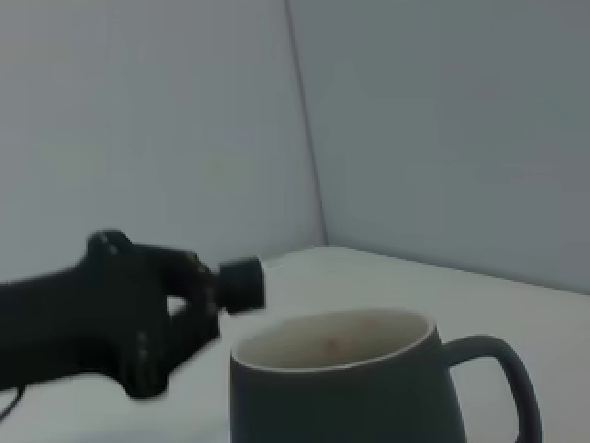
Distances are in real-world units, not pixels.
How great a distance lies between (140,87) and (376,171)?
20.1 centimetres

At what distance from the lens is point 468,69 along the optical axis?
0.808 m

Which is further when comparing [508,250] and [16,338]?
[508,250]

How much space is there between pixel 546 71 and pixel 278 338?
336 millimetres

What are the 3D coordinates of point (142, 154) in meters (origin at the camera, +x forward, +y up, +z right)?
(0.942, 0.055, -0.124)

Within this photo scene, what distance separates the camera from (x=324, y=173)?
99.8cm

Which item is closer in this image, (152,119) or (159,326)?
(159,326)

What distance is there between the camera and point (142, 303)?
1.604 feet

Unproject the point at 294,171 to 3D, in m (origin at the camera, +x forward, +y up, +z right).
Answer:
(1.011, 0.043, -0.001)

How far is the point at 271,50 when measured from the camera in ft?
3.249

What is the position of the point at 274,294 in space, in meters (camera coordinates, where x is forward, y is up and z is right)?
(0.879, -0.055, -0.015)

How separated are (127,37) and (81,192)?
12.9cm

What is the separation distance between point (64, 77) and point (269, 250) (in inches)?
9.19

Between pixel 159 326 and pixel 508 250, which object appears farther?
pixel 508 250

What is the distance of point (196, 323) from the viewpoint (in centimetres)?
50.4

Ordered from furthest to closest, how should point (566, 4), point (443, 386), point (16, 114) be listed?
point (16, 114) → point (566, 4) → point (443, 386)

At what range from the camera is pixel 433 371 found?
442 millimetres

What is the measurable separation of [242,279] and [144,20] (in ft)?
1.491

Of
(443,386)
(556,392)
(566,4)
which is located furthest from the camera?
(566,4)

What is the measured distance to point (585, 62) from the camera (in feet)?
2.343

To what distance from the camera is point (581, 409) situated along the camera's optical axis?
57.8 centimetres

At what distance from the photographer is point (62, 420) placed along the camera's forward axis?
26.17 inches

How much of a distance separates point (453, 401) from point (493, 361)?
0.209 meters
